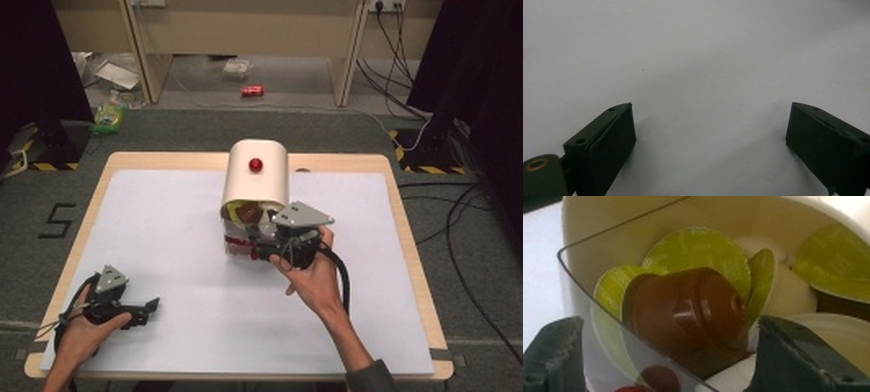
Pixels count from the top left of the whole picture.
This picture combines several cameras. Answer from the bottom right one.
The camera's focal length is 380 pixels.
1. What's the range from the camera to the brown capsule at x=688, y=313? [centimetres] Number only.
13.4
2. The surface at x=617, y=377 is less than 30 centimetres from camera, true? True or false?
true
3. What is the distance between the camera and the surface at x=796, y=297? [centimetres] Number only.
17.2
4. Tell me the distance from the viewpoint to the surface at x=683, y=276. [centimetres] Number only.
13.7
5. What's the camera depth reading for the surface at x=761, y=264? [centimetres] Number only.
18.4
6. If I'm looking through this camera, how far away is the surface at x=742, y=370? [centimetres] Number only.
11.6
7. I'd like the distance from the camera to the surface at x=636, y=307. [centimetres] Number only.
13.4
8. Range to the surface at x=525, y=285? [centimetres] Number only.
37.3
